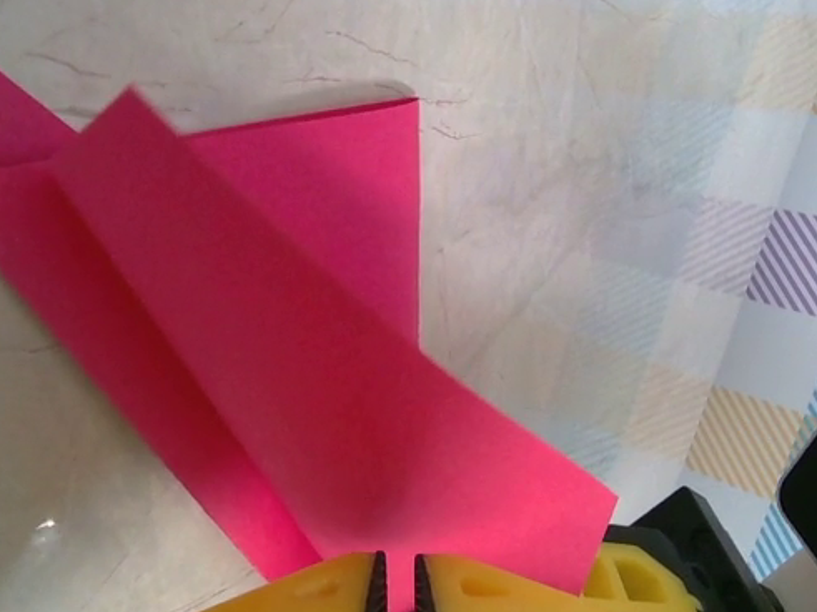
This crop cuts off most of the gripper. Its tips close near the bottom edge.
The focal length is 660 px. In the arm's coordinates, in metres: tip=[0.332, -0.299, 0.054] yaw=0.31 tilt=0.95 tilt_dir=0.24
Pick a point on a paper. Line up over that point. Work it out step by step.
Paper: pixel (298, 208)
Spot straight below the gripper: (265, 510)
Gap right in the image ~ 0.018 m
Gap up in the image ~ 0.044 m
Image right, in the arm's axes = (cos(yaw), sin(yaw)) = (cos(0.31), sin(0.31)) = (0.952, 0.305)
Image up, in the arm's axes = (-sin(yaw), cos(yaw)) = (-0.305, 0.952)
Move = gap right * image right + gap up * image up = 0.018 * (0.952, 0.305) + 0.044 * (-0.305, 0.952) = (0.004, 0.047) m
New position = tip + move = (0.332, -0.299) + (0.004, 0.047) = (0.336, -0.252) m
Distance to move = sqrt(0.004**2 + 0.047**2) = 0.047 m
Lined up before moving (within 0.02 m)? 0.047 >= 0.02, so no
